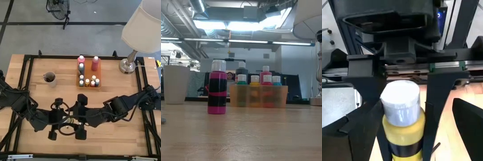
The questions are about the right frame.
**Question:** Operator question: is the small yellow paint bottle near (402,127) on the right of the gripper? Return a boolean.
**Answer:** False

